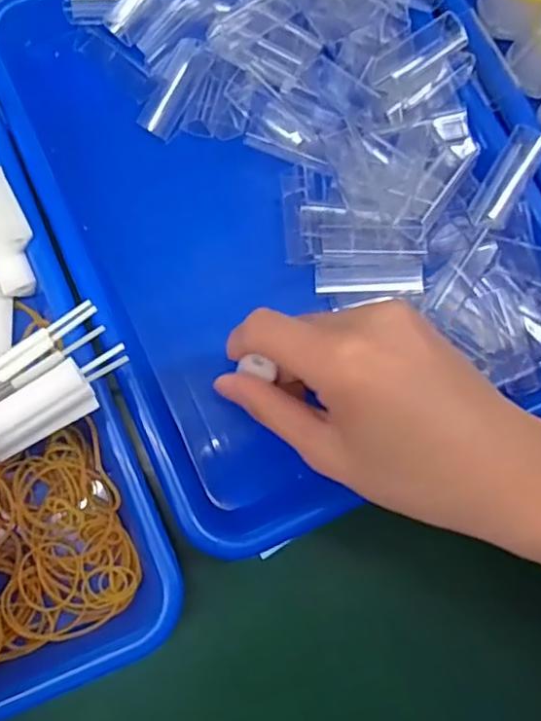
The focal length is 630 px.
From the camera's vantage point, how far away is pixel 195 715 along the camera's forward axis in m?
0.325

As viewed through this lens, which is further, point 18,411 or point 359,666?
point 359,666

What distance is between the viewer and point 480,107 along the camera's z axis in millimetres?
362

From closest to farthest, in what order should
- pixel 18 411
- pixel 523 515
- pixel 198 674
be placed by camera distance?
pixel 18 411 < pixel 523 515 < pixel 198 674

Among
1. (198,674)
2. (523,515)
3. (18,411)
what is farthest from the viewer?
(198,674)

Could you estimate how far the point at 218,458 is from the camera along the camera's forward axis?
1.074 ft

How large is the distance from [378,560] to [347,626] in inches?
1.51

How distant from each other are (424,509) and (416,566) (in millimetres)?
98

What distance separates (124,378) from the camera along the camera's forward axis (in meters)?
0.300

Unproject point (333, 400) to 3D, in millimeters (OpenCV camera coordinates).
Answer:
(22, 15, 251)

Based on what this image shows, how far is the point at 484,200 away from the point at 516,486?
0.161 m

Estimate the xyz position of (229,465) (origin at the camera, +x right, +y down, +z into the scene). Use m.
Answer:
(-0.024, 0.054, 0.328)

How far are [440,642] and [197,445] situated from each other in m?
0.161

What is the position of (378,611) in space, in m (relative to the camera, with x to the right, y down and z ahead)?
(0.054, 0.134, 0.353)

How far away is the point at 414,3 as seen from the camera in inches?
14.26

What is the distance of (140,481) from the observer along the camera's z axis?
29.5 cm

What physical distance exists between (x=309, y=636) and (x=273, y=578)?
0.035 metres

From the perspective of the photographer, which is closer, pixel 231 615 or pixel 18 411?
pixel 18 411

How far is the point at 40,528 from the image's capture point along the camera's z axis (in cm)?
29.8

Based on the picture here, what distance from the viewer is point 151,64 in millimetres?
353

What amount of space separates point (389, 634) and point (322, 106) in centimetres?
28.8

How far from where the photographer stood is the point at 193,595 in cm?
34.6

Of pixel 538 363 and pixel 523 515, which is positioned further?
pixel 538 363
